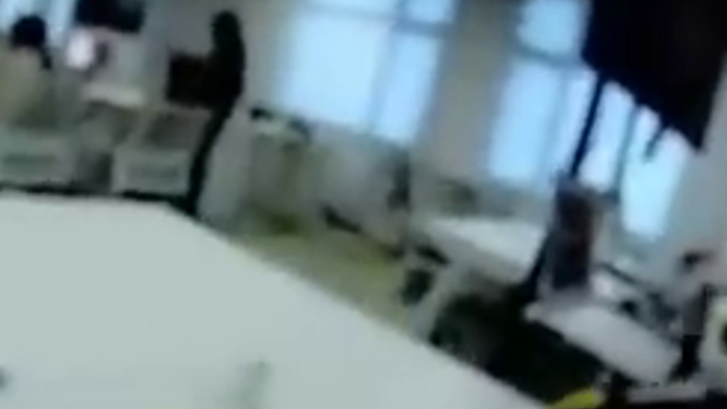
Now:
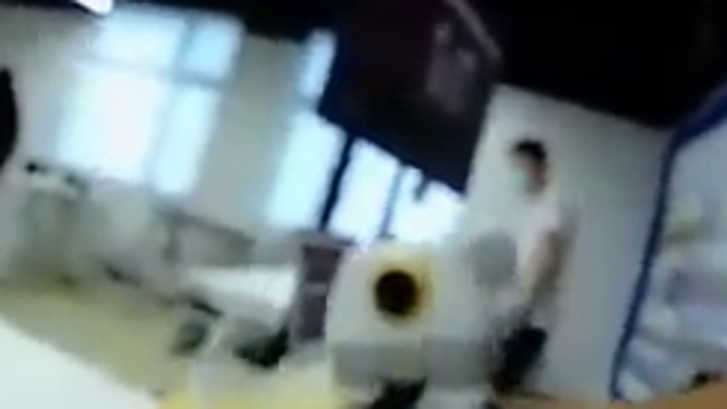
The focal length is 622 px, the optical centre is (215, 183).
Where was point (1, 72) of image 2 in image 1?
[225, 17]
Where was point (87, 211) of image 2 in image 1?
[311, 157]
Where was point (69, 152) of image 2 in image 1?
[294, 98]
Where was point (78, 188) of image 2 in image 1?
[303, 133]
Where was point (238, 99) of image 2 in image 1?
[460, 49]
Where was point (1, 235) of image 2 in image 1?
[226, 178]
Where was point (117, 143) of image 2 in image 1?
[341, 90]
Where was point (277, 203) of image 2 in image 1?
[499, 154]
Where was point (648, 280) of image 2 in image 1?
out of view
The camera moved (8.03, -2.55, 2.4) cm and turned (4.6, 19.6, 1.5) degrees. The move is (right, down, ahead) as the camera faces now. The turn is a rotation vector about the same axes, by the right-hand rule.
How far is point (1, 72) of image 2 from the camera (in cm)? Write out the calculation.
In image 1: (225, 17)
Lens distortion: too large to triangulate
Depth ≈ 345.1 cm
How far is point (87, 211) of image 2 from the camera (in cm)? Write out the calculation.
In image 1: (311, 157)
Lens distortion: small
With the camera's turn undone = (311, 157) rotated by (-4.6, -19.6, -1.5) degrees = (96, 208)
Parallax in x = 96 - 87 = 9 px, too small to triangulate
Depth ≈ 476.7 cm
